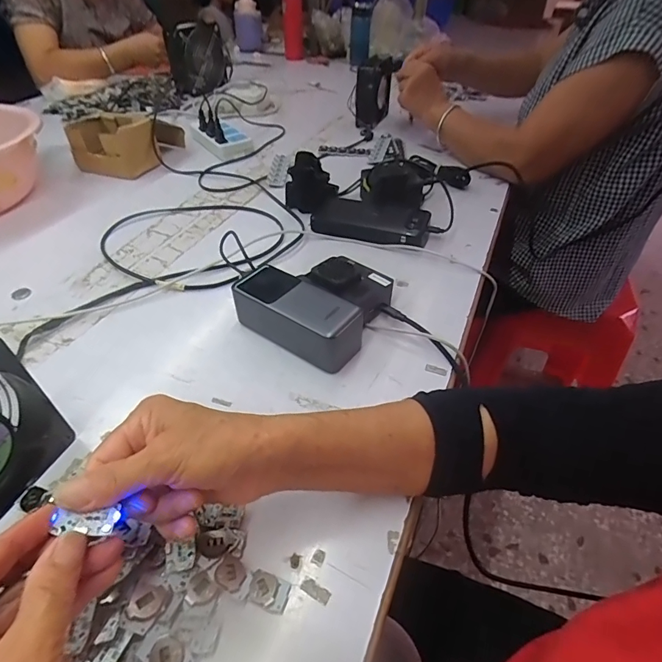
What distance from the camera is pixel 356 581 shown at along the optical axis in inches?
10.51

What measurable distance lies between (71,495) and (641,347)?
1763 millimetres

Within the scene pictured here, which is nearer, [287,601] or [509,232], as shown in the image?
[287,601]

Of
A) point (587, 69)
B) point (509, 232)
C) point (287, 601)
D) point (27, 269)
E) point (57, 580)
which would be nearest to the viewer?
point (57, 580)

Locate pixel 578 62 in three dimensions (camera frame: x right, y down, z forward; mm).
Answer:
(360, -390, 604)

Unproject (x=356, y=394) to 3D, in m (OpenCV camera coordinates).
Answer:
(0.023, 0.057, 0.375)

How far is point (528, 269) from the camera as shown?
0.799m

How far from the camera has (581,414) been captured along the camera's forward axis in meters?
0.291

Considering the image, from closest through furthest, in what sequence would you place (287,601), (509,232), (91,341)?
1. (287,601)
2. (91,341)
3. (509,232)

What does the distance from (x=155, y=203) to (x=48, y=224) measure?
153 millimetres

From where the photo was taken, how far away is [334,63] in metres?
1.450

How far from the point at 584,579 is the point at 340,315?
0.996m

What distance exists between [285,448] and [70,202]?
63.8cm

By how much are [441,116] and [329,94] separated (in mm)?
543

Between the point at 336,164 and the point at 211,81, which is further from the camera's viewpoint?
the point at 211,81

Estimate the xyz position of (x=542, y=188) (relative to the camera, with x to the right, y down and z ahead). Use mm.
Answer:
(367, -247, 722)

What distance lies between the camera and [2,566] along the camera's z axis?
185mm

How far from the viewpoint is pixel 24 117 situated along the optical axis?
676mm

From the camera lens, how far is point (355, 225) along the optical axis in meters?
0.559

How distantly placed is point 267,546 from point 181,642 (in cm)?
6.9

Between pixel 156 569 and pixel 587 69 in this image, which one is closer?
pixel 156 569

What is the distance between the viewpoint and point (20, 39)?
106.2 cm

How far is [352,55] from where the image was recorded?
4.658 feet
